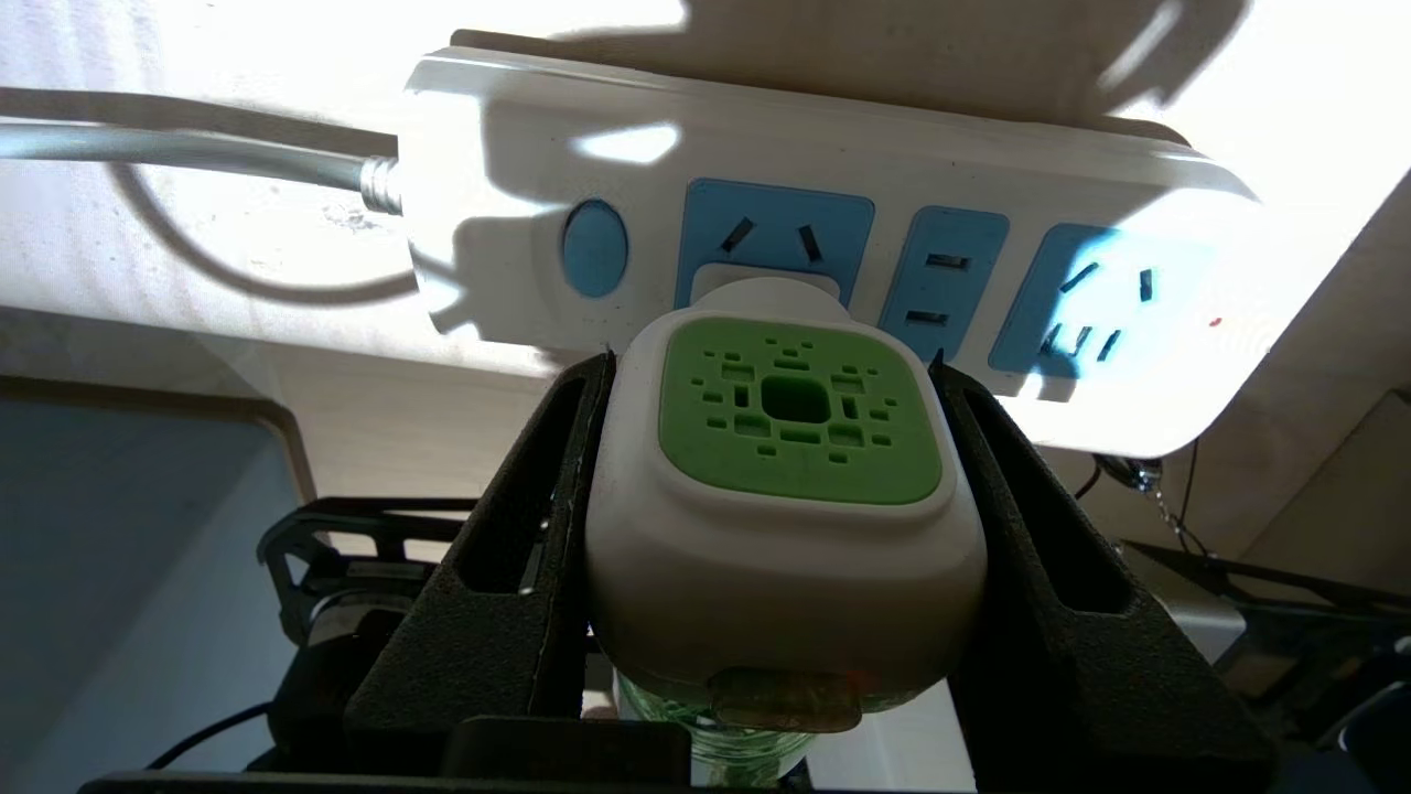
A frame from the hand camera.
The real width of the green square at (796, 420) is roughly 3.4 cm.
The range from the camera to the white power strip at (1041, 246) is 14.4 cm.
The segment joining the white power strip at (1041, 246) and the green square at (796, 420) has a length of 8.2 cm.
